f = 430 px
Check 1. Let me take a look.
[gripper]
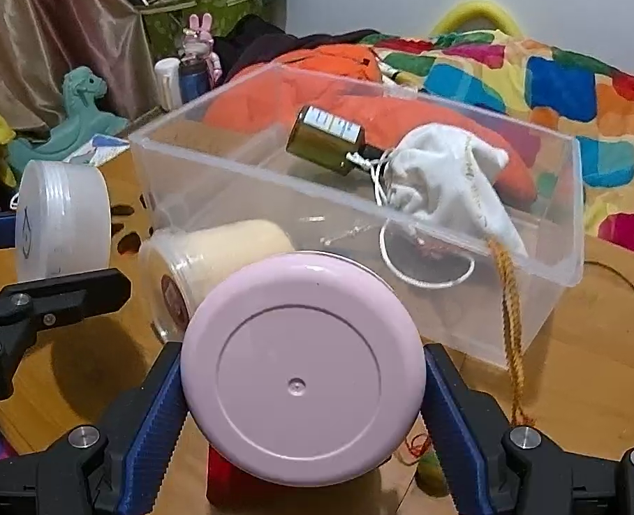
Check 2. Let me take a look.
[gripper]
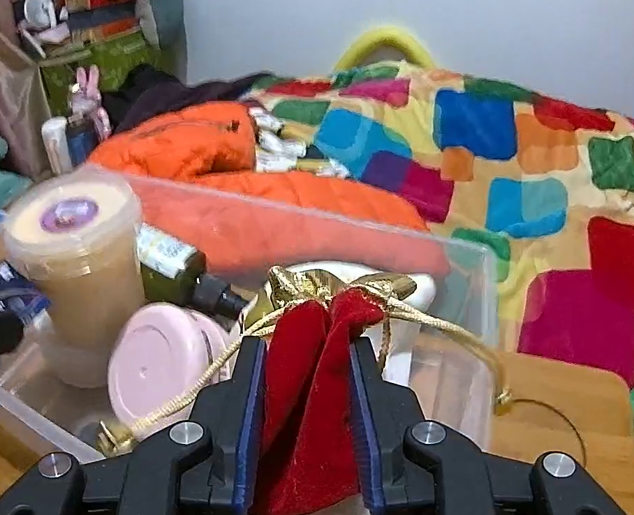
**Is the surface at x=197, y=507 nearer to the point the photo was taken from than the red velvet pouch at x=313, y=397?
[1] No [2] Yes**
2

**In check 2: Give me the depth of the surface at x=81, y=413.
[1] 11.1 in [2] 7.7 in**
2

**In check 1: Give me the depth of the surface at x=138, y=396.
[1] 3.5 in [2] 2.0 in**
1

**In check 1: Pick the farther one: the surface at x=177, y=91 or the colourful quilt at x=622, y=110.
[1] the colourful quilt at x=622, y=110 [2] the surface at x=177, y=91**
2

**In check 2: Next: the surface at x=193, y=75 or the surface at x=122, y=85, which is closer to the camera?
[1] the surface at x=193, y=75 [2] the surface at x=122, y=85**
2

